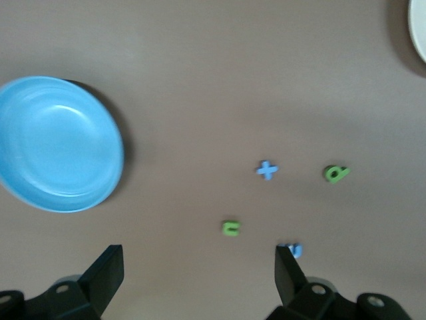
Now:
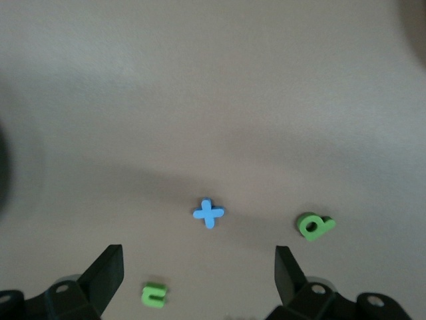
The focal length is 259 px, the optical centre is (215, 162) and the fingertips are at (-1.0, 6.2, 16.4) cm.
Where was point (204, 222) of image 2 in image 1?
[263, 176]
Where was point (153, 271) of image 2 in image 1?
[228, 212]
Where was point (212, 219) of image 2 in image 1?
[269, 174]
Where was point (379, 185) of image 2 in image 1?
[376, 142]
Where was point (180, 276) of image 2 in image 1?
[247, 214]
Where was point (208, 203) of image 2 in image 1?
[266, 163]
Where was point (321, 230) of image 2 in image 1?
[340, 175]
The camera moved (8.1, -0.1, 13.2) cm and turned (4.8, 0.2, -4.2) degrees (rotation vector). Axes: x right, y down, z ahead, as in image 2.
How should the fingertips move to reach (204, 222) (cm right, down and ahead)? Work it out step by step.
Match in image 1: (263, 176)
Lens distortion: small
Without the rotation = (263, 176) rotated by (-4.8, -0.2, 4.2) degrees = (261, 201)
Disparity in x = 261 - 204 = 57 px
Pixels from centre = 261 - 215 = 46 px
Depth = (focal length * move right - pixels from centre * move ahead) / disparity = (259 * 8.1 - 46 * 13.2) / 57 = (2097.9 - 607.2) / 57 = 1490.7 / 57 = 26.2 cm
Right of the camera = (x - centre x) * depth / focal length = (204 - 215) * 26.2 / 259 = -1.1 cm
Down from the camera = (y - centre y) * depth / focal length = (222 - 162) * 26.2 / 259 = 6.1 cm
From the fingertips = (right, down, depth) - fingertips = (-1.1, 6.1, 26.2) - (-1.0, 6.2, 16.4) = (-0.1, -0.1, 9.8) cm
Would closing now pinch that exact spot? no
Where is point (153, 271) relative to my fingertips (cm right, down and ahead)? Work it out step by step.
Match in image 1: (228, 212)
Lens distortion: small
Without the rotation = (228, 212) rotated by (-4.8, -0.2, 4.2) degrees = (223, 236)
Disparity in x = 223 - 153 = 70 px
Pixels from centre = 223 - 215 = 8 px
Depth = (focal length * move right - pixels from centre * move ahead) / disparity = (259 * 8.1 - 8 * 13.2) / 70 = (2097.9 - 105.6) / 70 = 1992.3 / 70 = 28.5 cm
Right of the camera = (x - centre x) * depth / focal length = (153 - 215) * 28.5 / 259 = -6.8 cm
Down from the camera = (y - centre y) * depth / focal length = (271 - 162) * 28.5 / 259 = 12.0 cm
From the fingertips = (right, down, depth) - fingertips = (-6.8, 12.0, 28.5) - (-1.0, 6.2, 16.4) = (-5.8, 5.8, 12.1) cm
Would closing now pinch that exact spot? no
